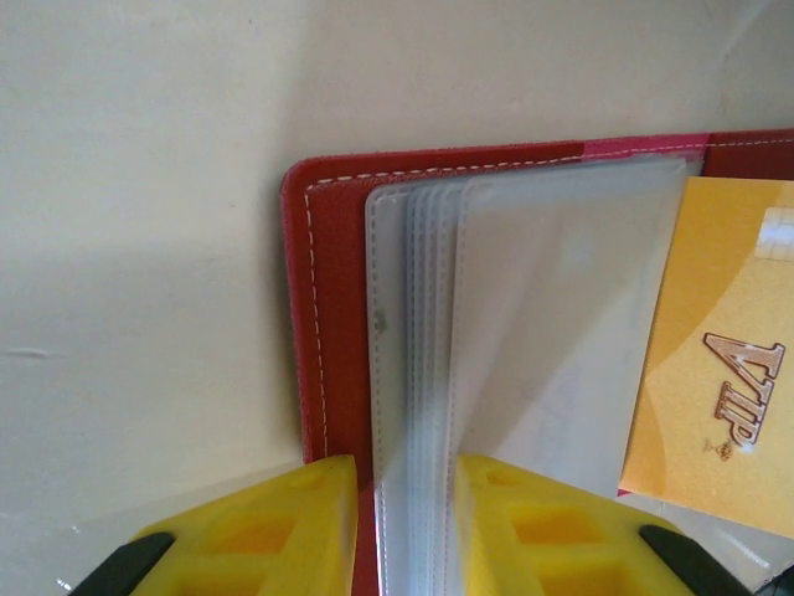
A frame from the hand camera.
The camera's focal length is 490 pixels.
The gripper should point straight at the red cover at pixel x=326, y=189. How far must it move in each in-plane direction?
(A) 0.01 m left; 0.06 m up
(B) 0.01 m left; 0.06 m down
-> A
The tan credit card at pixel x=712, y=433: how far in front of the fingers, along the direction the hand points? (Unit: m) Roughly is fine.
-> 0.02 m
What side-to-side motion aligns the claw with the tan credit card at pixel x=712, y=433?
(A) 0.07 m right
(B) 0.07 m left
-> A
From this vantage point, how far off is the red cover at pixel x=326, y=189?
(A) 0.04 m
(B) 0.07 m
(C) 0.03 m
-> B
